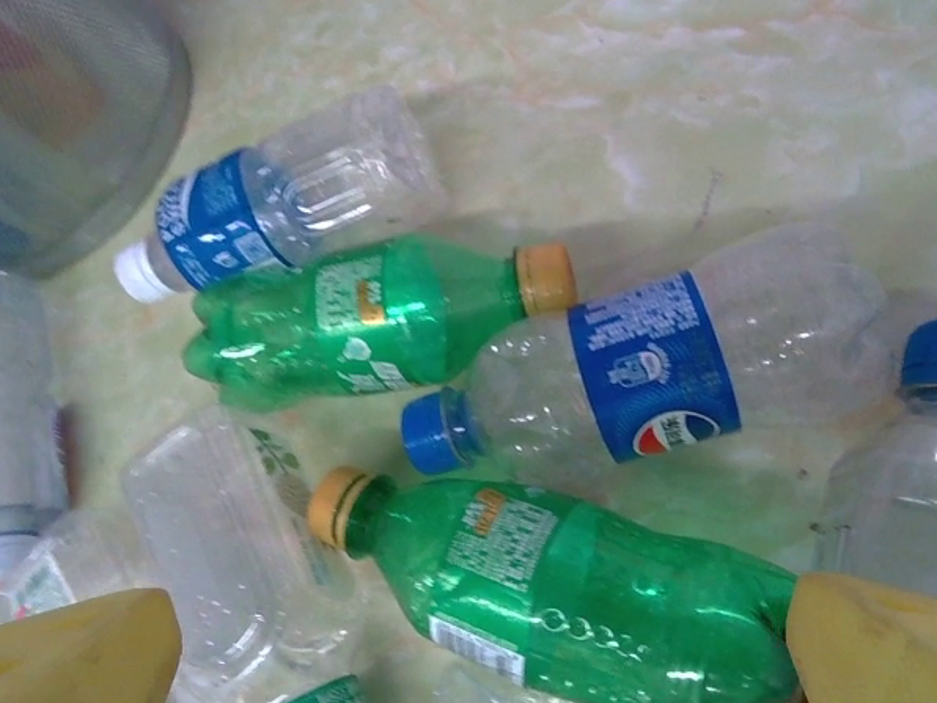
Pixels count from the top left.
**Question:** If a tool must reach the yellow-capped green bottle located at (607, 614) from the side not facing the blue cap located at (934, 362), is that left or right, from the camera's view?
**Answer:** left

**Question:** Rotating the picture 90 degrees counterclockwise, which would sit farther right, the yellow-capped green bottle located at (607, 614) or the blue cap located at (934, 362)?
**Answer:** the yellow-capped green bottle

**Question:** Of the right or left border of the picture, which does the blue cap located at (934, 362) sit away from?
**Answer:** left

